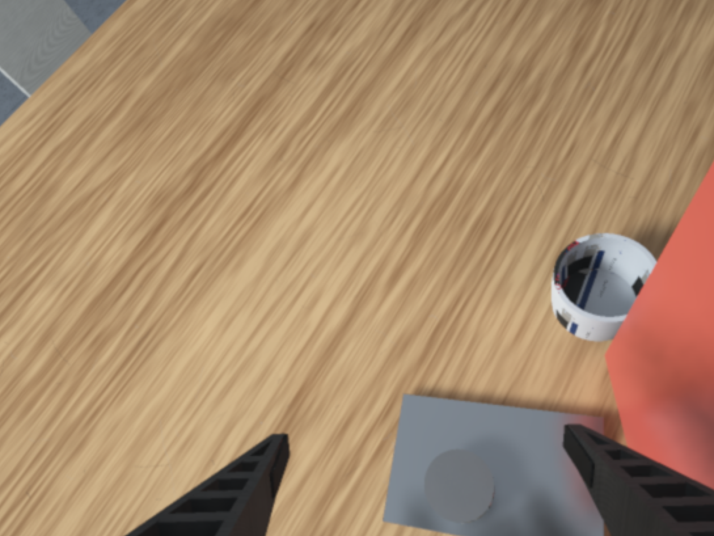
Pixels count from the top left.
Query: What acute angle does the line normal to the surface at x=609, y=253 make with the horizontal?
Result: Approx. 3°.
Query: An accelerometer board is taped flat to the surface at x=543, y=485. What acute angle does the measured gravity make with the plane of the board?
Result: Approx. 90°.
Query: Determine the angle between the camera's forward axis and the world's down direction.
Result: Approx. 34°.
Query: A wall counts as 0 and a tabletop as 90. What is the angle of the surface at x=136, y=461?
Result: Approx. 90°.
